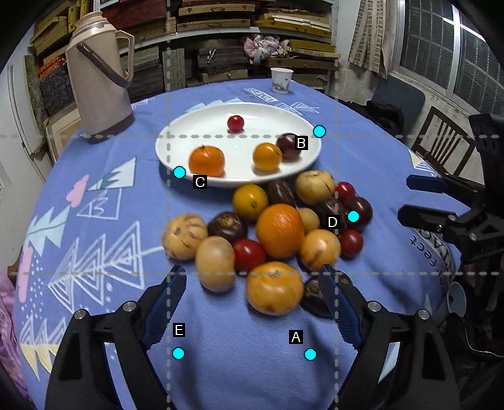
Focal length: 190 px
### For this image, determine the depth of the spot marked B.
0.357 meters

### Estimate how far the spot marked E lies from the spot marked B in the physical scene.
0.420 meters

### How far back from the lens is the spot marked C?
0.206 meters

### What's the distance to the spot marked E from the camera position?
0.120 meters

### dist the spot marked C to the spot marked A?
0.223 meters

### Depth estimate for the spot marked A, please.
0.121 meters

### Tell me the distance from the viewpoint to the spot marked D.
0.180 meters

